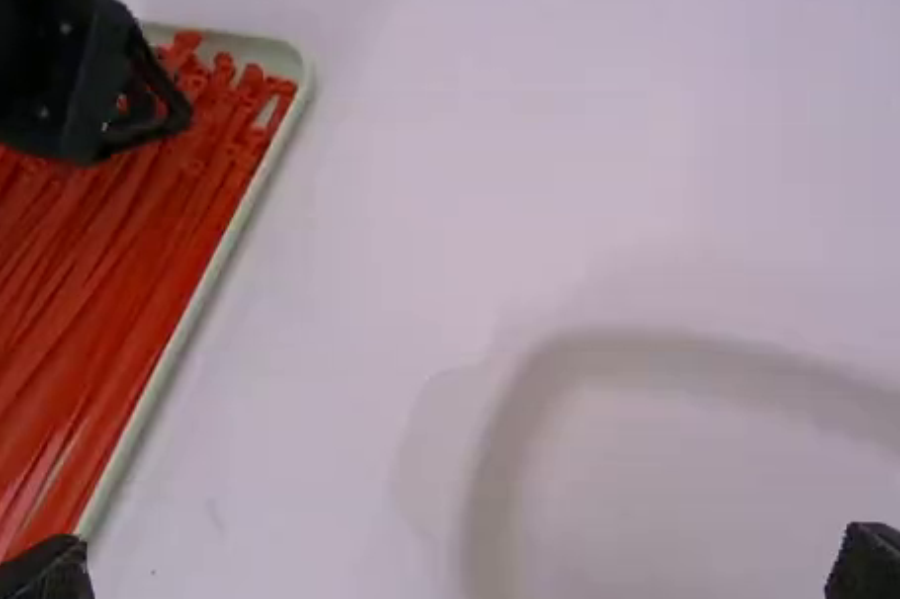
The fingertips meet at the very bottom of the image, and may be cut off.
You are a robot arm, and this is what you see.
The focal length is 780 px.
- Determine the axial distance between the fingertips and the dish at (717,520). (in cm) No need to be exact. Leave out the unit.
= 16
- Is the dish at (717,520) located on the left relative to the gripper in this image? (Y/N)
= N
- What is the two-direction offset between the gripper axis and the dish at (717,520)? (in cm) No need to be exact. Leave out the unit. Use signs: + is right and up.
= [10, -14]
